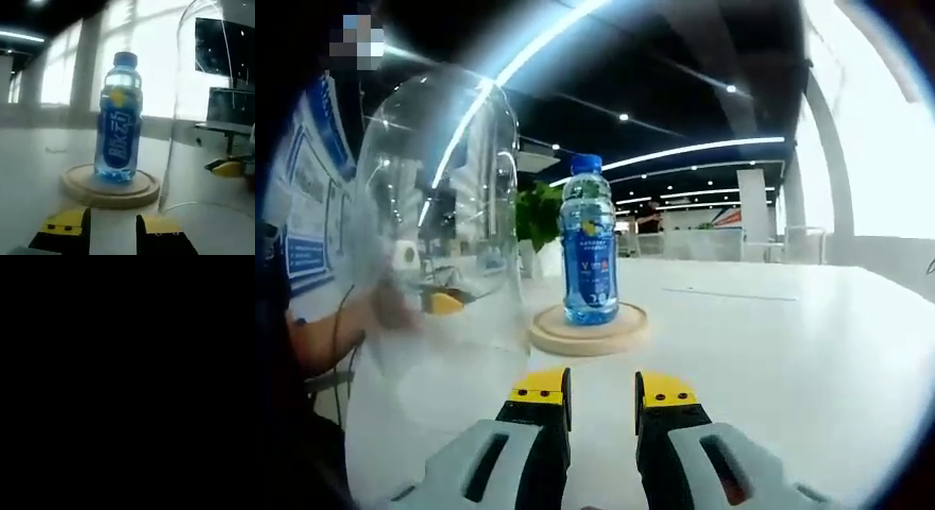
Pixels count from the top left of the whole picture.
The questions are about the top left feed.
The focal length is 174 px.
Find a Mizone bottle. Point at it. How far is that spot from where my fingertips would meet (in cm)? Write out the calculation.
Where the fingertips would meet: at (117, 205), depth ≈ 12.4 cm
Mizone bottle: at (118, 117), depth ≈ 25.1 cm
Forward = object depth − fingertip depth = 25.1 − 12.4 = 12.7 cm
Right of the fingertips ≈ 0.0 cm
Down from the fingertips ≈ -8.2 cm
Total distance = √(forward² + right² + down²) = √(12.7² + 0.0² + (-8.2)²) = 15.1 cm
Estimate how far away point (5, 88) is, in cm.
384.9
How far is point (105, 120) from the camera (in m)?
0.26
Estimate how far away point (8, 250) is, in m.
0.11
